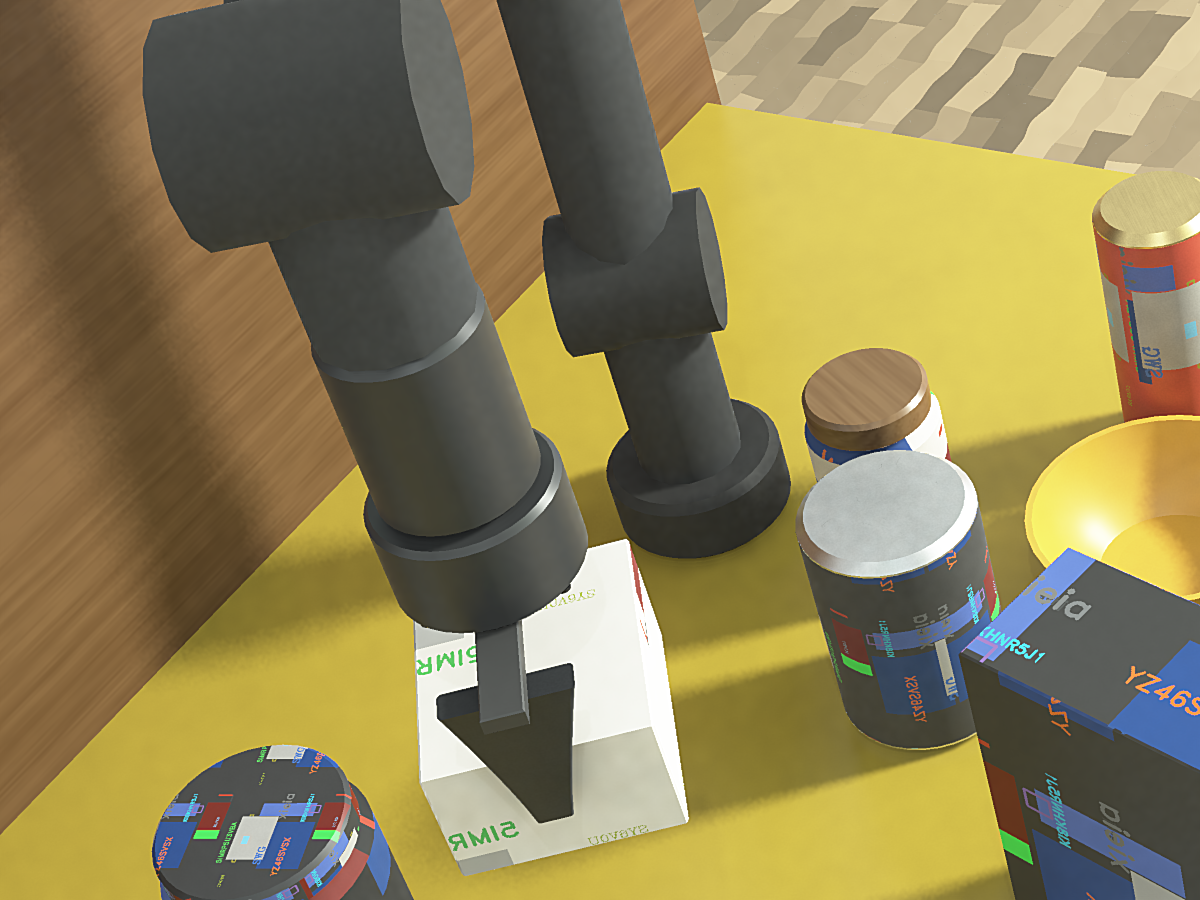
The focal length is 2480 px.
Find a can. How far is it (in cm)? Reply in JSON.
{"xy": [899, 591], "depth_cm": 97.9}
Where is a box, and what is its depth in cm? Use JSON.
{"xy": [606, 724], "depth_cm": 75.3}
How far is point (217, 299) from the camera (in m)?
1.184
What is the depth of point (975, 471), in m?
1.166
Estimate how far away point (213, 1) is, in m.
1.140
